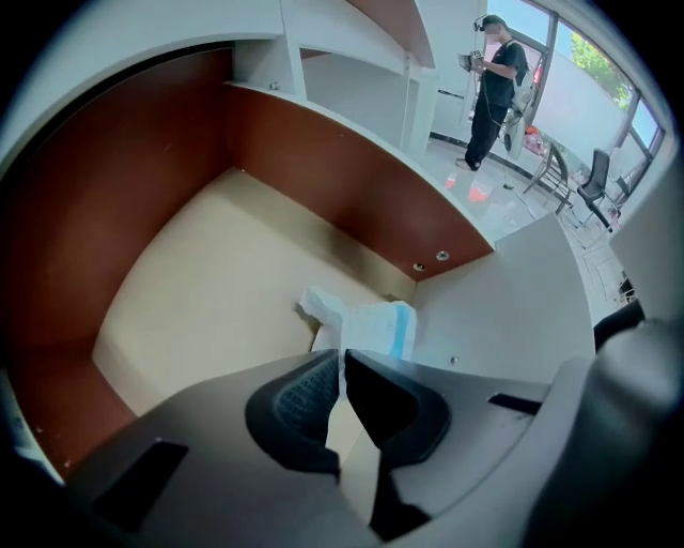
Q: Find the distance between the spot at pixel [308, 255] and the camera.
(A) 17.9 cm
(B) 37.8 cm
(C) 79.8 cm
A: A
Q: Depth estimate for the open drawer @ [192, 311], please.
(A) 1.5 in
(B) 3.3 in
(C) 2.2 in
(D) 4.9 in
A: D
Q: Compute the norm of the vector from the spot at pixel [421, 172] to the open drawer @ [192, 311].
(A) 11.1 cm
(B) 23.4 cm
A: B
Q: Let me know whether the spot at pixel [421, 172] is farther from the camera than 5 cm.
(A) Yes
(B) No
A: A
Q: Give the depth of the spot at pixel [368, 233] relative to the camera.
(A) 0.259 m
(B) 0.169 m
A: B
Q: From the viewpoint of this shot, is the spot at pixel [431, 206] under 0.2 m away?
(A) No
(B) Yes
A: B
